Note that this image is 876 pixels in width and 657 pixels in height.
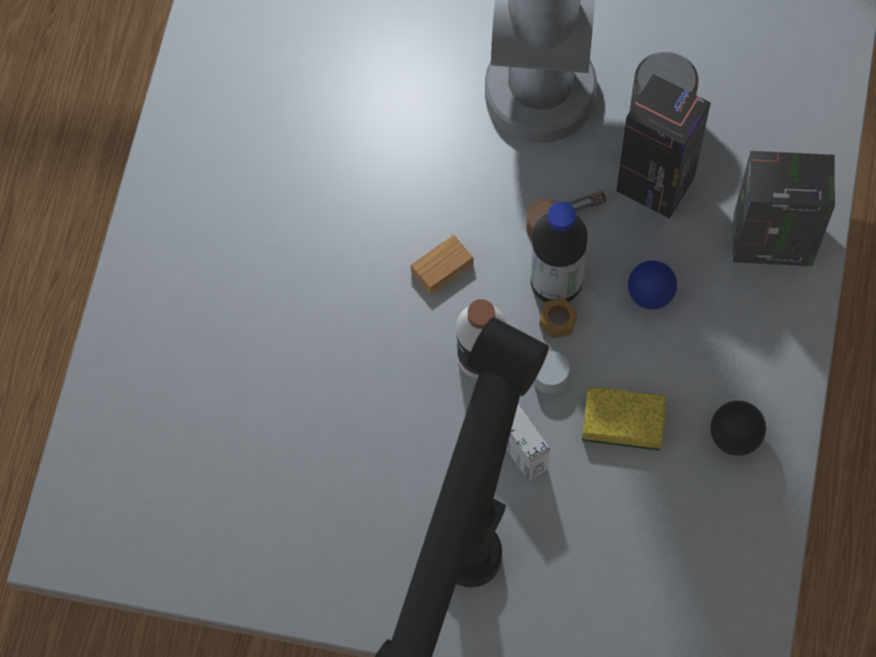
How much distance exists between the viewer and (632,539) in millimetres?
2185

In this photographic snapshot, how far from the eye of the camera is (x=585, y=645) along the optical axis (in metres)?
2.143

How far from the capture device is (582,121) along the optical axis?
92.99 inches

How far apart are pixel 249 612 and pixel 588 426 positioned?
42.7 centimetres

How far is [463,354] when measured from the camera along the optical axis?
2212mm

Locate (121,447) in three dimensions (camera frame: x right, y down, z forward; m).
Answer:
(-0.358, 0.135, 2.239)

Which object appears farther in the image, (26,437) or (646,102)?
(26,437)

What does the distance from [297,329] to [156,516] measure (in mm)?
270

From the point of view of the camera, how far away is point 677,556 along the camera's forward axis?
2.177 meters

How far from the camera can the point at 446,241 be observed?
2300 mm

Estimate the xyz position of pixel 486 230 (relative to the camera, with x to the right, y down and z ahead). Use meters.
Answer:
(0.057, -0.115, 2.329)

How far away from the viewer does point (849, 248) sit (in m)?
3.192

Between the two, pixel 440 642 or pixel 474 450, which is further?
pixel 440 642

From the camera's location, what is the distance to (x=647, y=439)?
2201 millimetres

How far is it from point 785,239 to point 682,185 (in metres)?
0.138

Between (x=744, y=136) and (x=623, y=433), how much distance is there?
0.414 metres

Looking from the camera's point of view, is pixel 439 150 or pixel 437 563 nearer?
pixel 437 563
